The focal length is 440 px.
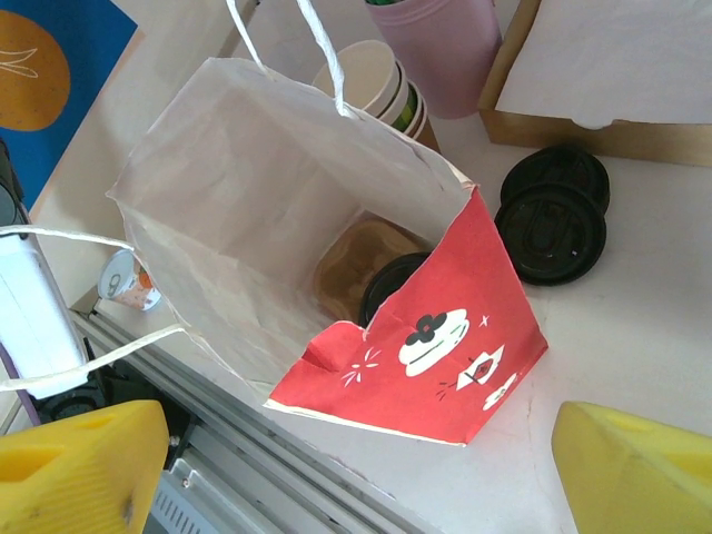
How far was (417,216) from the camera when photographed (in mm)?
323

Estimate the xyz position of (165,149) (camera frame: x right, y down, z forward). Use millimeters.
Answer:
(-126, -78, 290)

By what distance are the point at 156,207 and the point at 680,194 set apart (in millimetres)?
408

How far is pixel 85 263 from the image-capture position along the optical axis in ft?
2.533

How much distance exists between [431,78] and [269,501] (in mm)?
460

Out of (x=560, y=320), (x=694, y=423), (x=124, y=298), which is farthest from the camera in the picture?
(x=124, y=298)

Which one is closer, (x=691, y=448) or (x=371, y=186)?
(x=691, y=448)

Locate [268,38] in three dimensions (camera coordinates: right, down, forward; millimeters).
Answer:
(-149, -401, 762)

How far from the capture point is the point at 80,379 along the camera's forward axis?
1.489ft

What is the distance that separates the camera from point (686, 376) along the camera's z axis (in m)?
0.308

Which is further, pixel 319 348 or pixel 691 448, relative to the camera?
pixel 319 348

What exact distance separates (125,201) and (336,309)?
0.706ft

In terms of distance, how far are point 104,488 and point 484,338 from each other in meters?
0.198

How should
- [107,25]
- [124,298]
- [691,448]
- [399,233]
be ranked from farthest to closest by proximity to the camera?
[107,25] > [124,298] > [399,233] > [691,448]

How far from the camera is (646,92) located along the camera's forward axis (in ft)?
1.195

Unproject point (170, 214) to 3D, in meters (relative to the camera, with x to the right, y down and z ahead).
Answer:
(-0.132, -0.038, 0.314)

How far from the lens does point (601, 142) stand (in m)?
0.376

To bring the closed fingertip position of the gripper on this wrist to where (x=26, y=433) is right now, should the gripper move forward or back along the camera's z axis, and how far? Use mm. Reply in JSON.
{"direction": "back", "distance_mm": 19}

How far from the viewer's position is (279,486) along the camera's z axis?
0.437 metres

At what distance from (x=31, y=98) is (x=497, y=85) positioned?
672 millimetres

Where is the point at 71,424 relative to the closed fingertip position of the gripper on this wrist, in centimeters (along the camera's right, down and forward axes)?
(-5.3, -0.5, -1.5)

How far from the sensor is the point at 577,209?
0.342 meters

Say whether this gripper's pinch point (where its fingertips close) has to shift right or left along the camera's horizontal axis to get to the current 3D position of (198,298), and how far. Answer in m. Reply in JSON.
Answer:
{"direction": "left", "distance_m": 0.093}

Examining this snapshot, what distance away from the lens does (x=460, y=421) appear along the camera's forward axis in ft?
0.988

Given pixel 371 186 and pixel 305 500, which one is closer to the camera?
pixel 371 186

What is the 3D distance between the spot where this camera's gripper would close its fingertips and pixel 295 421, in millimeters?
388

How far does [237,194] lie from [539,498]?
32.6cm
